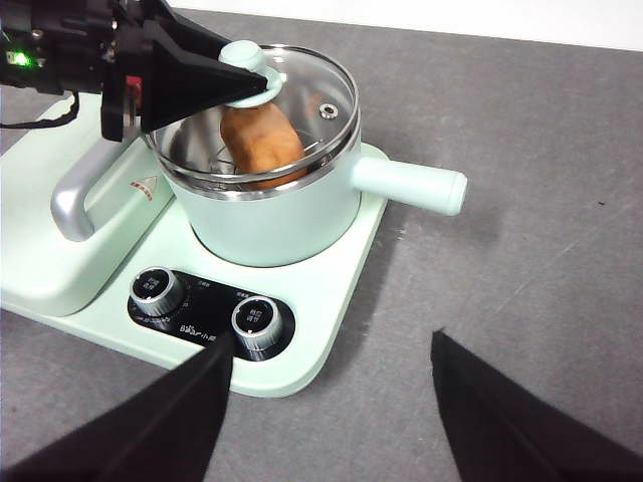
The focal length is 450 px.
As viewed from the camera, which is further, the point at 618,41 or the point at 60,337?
the point at 618,41

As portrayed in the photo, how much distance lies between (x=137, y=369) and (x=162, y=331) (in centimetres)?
7.1

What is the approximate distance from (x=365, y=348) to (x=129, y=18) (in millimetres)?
286

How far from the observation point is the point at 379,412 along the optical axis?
0.34 meters

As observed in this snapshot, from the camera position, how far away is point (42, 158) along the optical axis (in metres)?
0.42

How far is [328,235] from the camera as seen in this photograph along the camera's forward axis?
361 millimetres

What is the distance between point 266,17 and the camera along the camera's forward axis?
2.461 ft

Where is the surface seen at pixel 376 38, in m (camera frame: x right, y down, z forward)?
(0.070, -0.300, 0.679)

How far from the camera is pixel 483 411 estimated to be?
0.09 metres

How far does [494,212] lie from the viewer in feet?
1.49

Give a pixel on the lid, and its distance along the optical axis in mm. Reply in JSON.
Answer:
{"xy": [302, 90], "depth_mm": 367}

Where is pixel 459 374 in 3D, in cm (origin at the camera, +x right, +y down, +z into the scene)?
(2.7, 2.9, 9.6)

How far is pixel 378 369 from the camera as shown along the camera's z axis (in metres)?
0.36

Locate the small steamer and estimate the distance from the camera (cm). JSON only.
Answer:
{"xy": [272, 215], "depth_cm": 31.6}

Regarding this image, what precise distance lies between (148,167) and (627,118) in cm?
52.3

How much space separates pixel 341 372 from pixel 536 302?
0.581ft

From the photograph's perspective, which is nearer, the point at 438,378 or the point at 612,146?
the point at 438,378

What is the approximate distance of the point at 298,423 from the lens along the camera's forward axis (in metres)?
0.34

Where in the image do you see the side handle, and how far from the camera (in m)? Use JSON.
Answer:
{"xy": [412, 185], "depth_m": 0.325}

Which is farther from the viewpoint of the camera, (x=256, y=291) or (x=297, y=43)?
(x=297, y=43)
